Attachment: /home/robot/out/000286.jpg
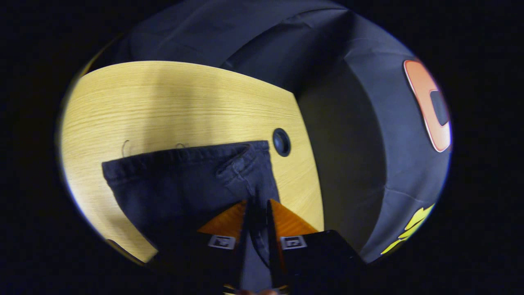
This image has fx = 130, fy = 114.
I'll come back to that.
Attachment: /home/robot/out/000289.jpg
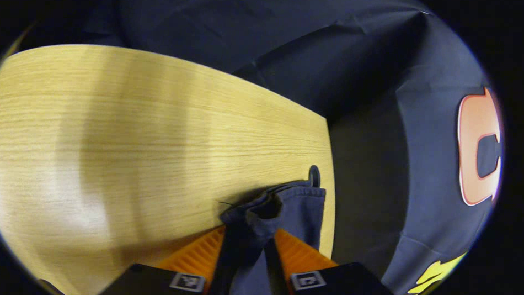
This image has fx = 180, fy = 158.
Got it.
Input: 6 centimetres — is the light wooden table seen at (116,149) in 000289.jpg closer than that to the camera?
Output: no
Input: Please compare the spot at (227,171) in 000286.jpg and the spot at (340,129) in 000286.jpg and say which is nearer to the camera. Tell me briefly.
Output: The spot at (227,171) in 000286.jpg, it seems.
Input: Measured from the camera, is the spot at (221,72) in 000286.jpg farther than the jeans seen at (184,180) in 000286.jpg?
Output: yes
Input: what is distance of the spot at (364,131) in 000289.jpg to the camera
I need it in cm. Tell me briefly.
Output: Maybe 35.2 centimetres.
